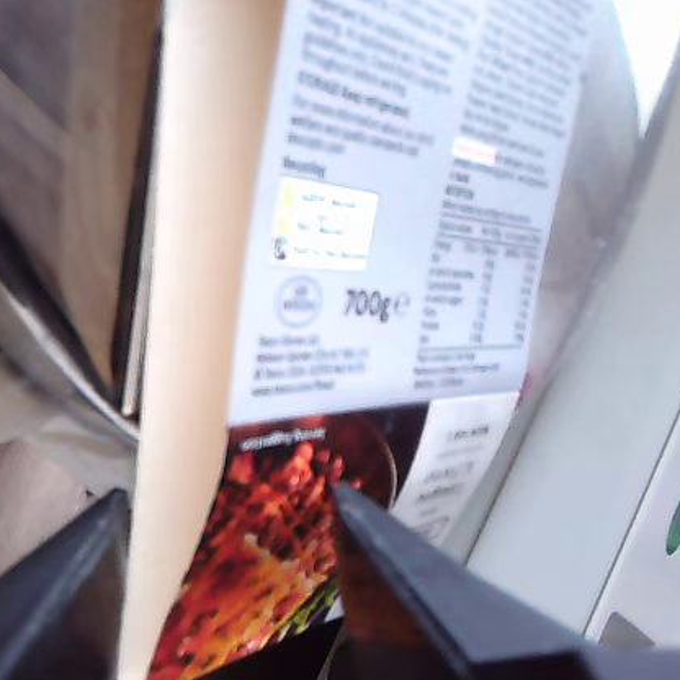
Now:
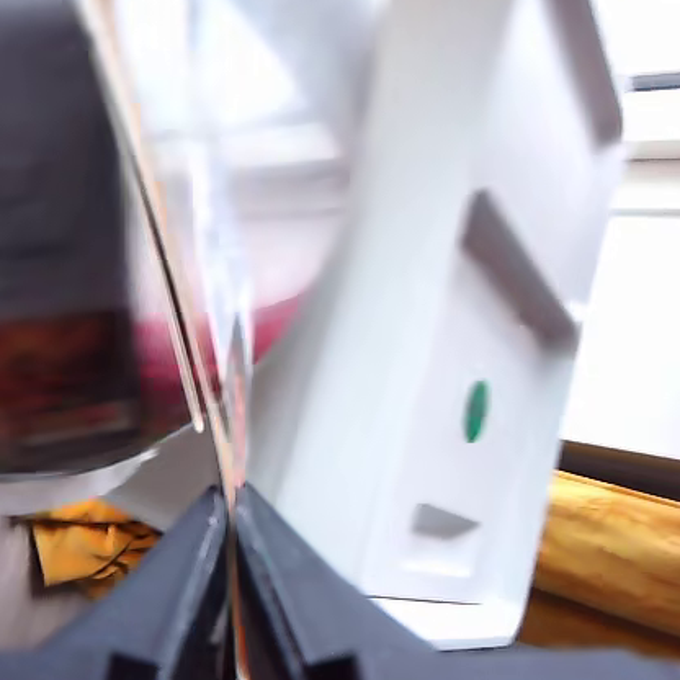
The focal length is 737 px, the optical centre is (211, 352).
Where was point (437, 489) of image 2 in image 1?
[630, 601]
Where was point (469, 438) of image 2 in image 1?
[670, 550]
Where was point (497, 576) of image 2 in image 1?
out of view
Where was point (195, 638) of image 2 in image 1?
on the gripper
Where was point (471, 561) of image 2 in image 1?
out of view
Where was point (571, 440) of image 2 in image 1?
out of view
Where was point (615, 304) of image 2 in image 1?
out of view
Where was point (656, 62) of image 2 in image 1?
out of view
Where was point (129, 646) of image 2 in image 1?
on the gripper
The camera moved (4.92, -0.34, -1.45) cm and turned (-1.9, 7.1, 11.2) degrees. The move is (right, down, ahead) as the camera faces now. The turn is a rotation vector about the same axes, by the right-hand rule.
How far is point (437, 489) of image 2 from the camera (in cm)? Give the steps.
In image 1: (630, 601)
Lens distortion: small
Without the rotation = (630, 601) rotated by (1.9, -7.1, -11.2) degrees = (548, 489)
Shift in x = 548 − 437 = 111 px
Pixels from centre = 548 − 211 = 337 px
Depth = (focal length × move right − pixels from centre × move ahead) ÷ shift = (737 × 4.92 − 337 × (-1.45)) ÷ 111 = (3626.04 − (-488.65)) ÷ 111 = 4114.69 ÷ 111 = 37.1 cm
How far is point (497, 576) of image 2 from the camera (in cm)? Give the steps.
In image 1: out of view, so can't triangulate
Estimated depth ≈ 46.4 cm
